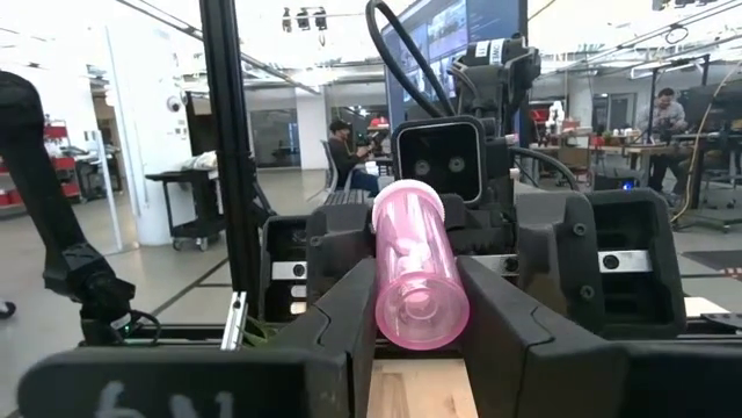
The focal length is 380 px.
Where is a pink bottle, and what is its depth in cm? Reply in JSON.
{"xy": [421, 302], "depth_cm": 9.2}
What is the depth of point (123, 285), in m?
0.59
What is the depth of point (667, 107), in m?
3.97
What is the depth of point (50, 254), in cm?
52.8
